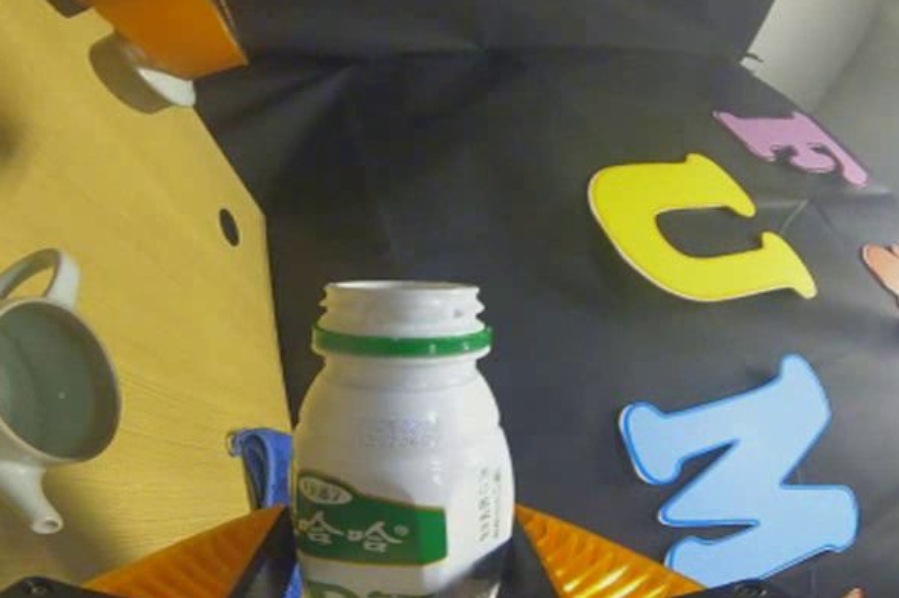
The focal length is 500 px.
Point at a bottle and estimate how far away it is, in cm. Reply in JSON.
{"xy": [399, 483], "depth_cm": 10.9}
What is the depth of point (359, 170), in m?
0.624
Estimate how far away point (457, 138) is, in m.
0.613
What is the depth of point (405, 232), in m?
0.609
